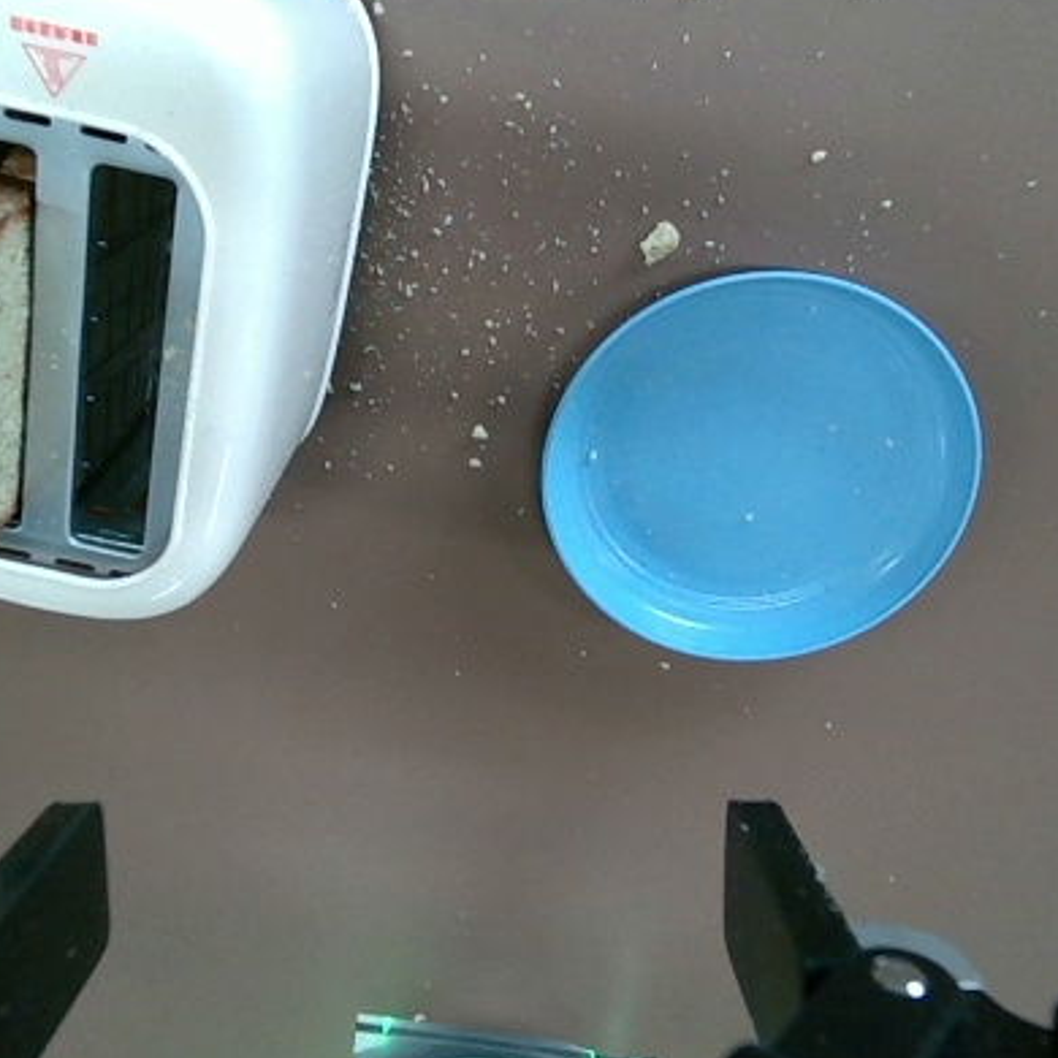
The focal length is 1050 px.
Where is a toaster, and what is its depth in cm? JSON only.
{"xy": [180, 63], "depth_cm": 28.5}
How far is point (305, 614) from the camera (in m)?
0.550
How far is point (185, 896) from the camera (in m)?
0.639
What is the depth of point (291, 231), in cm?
32.1
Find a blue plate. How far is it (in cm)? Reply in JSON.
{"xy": [763, 457], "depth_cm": 49.5}
